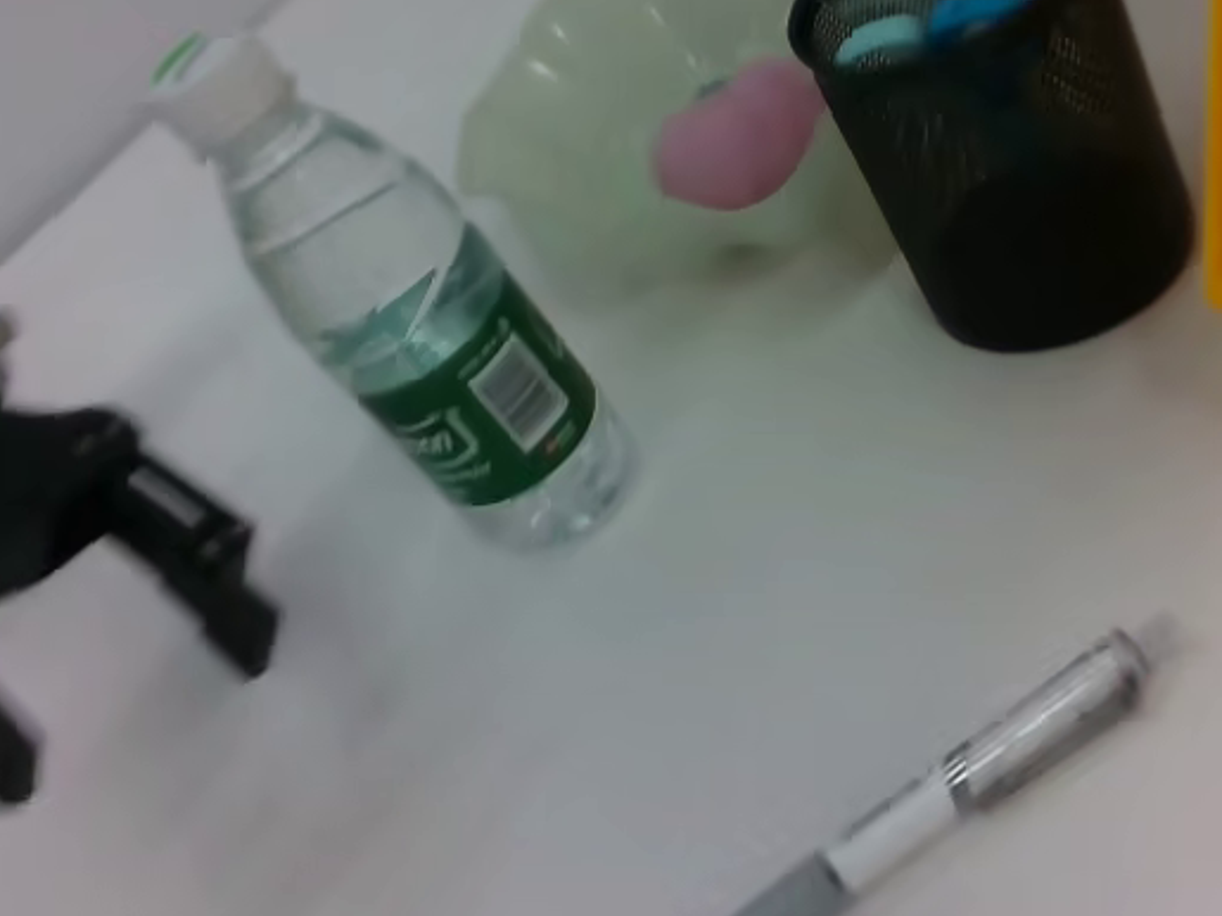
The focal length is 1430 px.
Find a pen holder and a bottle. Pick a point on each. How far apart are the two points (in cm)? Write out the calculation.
Pen holder: pixel (1012, 153), depth ≈ 36.1 cm
Bottle: pixel (385, 283), depth ≈ 38.7 cm
Difference across the image ≈ 16.5 cm
Depth difference = 38.7 - 36.1 = 2.6 cm
Distance = √(difference across the image² + depth difference²) = √(16.5² + 2.6²) = 16.7 cm
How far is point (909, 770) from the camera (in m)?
0.34
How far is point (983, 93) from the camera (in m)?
0.35
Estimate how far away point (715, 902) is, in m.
0.34
